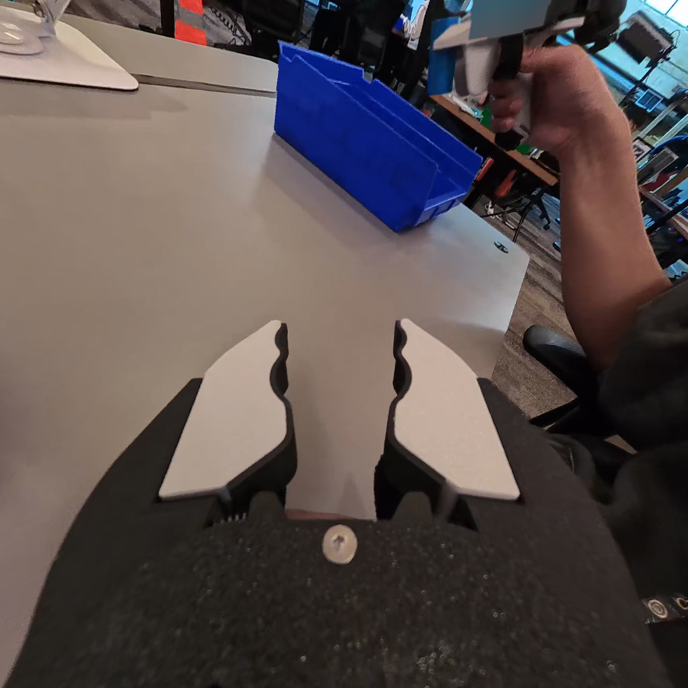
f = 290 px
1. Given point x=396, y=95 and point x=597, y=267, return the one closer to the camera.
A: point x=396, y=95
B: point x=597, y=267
B: point x=597, y=267
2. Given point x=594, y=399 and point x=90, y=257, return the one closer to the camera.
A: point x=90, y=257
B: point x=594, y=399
A: point x=90, y=257
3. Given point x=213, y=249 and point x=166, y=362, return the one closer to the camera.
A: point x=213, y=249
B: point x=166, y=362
B: point x=166, y=362
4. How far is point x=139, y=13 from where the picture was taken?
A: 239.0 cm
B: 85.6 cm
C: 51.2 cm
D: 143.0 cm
A: 239.0 cm
